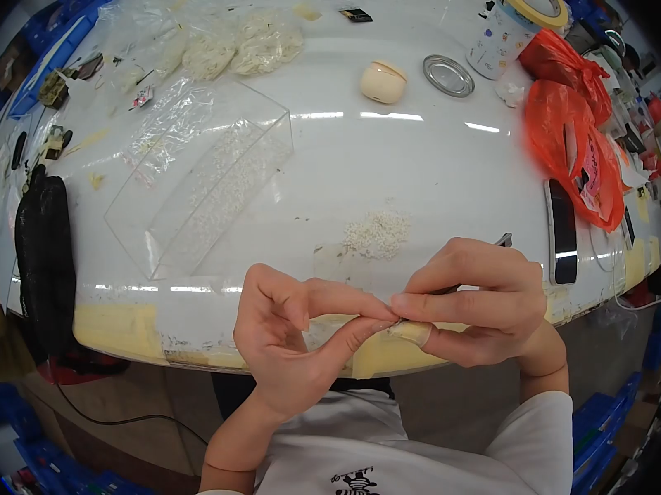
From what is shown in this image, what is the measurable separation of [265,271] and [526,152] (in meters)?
0.376

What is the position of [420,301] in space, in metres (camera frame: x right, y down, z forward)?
(0.048, 0.028, 0.127)

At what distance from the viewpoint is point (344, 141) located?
253 millimetres

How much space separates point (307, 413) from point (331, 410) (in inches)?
1.42

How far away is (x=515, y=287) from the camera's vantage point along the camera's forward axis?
4.07 inches

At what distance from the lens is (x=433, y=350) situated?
0.126m

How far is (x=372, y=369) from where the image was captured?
231 millimetres

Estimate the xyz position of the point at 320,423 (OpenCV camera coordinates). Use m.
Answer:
(-0.011, 0.246, 0.292)

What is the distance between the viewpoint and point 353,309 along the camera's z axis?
137mm

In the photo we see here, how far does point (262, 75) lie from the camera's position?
25.7cm

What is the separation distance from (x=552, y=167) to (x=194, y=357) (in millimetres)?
501

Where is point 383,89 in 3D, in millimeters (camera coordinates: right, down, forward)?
(63, -181, 246)

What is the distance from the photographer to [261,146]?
24.2 centimetres

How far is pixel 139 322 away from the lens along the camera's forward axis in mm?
215

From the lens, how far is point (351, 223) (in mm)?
241
